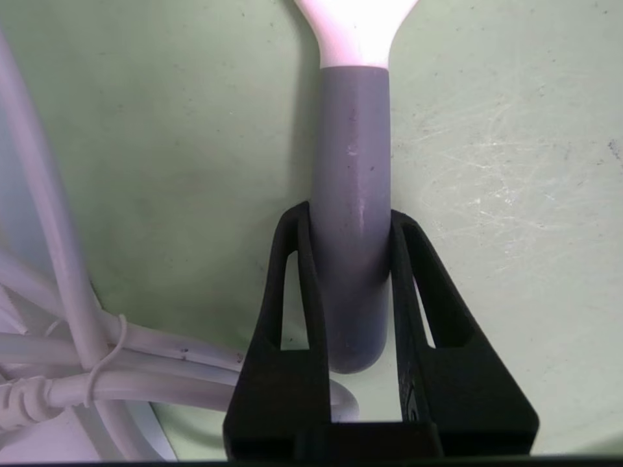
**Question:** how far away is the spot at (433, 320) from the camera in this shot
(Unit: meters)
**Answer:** about 0.119 meters

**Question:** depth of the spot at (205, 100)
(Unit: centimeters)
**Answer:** about 10.4 centimeters

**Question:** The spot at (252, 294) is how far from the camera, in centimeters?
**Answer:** about 12.2 centimeters

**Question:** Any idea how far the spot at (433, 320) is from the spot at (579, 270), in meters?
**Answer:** about 0.046 meters

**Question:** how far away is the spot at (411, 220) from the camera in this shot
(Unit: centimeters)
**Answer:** about 12.1 centimeters

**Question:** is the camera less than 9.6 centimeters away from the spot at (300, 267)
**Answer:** no

